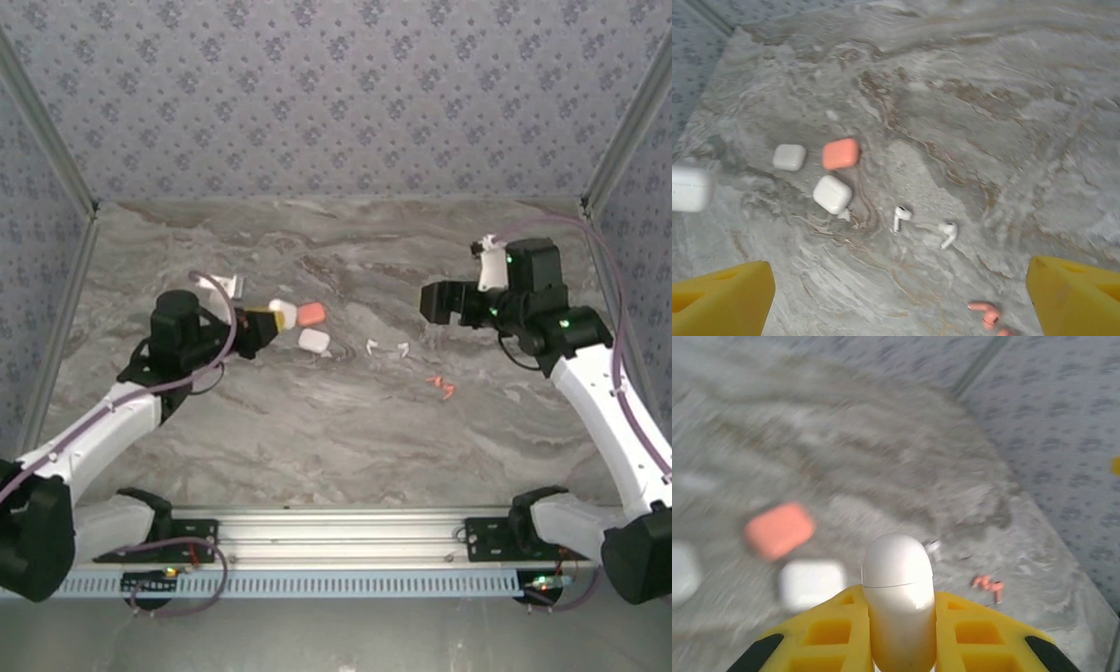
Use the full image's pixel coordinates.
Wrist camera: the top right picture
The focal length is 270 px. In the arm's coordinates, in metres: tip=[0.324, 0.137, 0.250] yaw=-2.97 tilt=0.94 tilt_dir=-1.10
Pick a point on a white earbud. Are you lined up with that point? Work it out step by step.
White earbud: at (900, 216)
Where the gripper would land, going straight down: (984, 286)
Gap right in the image ≈ -0.089 m
Gap up in the image ≈ 0.084 m
Image right, in the arm's axes = (cos(yaw), sin(yaw)) = (cos(-2.97), sin(-2.97)) = (-0.985, -0.171)
Image up, in the arm's axes = (-sin(yaw), cos(yaw)) = (0.171, -0.985)
Move = gap right × image right + gap up × image up = -0.089 × (-0.985, -0.171) + 0.084 × (0.171, -0.985) = (0.102, -0.068) m
Goal = tip + move = (0.324, 0.137) + (0.102, -0.068) = (0.426, 0.069) m
Distance to move = √(0.102² + (-0.068)²) = 0.123 m
Lined up (within 0.02 m)? 0.123 ≥ 0.02, so no
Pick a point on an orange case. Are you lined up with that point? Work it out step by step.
Orange case: at (841, 153)
Where the gripper would land, going straight down: (984, 286)
Gap right in the image ≈ -0.175 m
Gap up in the image ≈ 0.186 m
Image right, in the arm's axes = (cos(yaw), sin(yaw)) = (cos(-2.97), sin(-2.97)) = (-0.985, -0.171)
Image up, in the arm's axes = (-sin(yaw), cos(yaw)) = (0.171, -0.985)
Move = gap right × image right + gap up × image up = -0.175 × (-0.985, -0.171) + 0.186 × (0.171, -0.985) = (0.204, -0.153) m
Goal = tip + move = (0.324, 0.137) + (0.204, -0.153) = (0.528, -0.016) m
Distance to move = √(0.204² + (-0.153)²) = 0.255 m
Lined up (within 0.02 m)? 0.255 ≥ 0.02, so no
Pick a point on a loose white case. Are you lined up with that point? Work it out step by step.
Loose white case: at (790, 157)
Where the gripper would land, going straight down: (984, 286)
Gap right in the image ≈ -0.275 m
Gap up in the image ≈ 0.202 m
Image right, in the arm's axes = (cos(yaw), sin(yaw)) = (cos(-2.97), sin(-2.97)) = (-0.985, -0.171)
Image up, in the arm's axes = (-sin(yaw), cos(yaw)) = (0.171, -0.985)
Move = gap right × image right + gap up × image up = -0.275 × (-0.985, -0.171) + 0.202 × (0.171, -0.985) = (0.305, -0.152) m
Goal = tip + move = (0.324, 0.137) + (0.305, -0.152) = (0.629, -0.015) m
Distance to move = √(0.305² + (-0.152)²) = 0.341 m
Lined up (within 0.02 m)? 0.341 ≥ 0.02, so no
